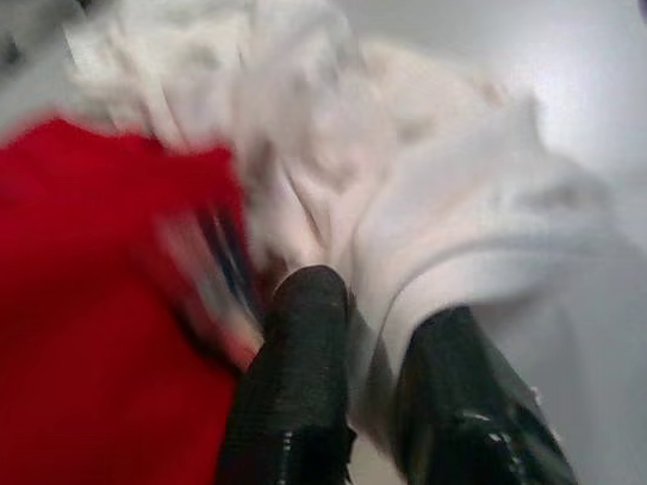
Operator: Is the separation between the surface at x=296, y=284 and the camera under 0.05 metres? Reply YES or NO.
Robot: NO
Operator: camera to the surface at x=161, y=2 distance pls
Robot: 44.5 centimetres
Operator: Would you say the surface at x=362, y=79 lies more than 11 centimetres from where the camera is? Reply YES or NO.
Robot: YES
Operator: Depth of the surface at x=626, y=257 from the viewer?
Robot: 16.9 centimetres
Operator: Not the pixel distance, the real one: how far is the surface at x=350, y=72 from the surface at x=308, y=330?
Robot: 18.9 centimetres
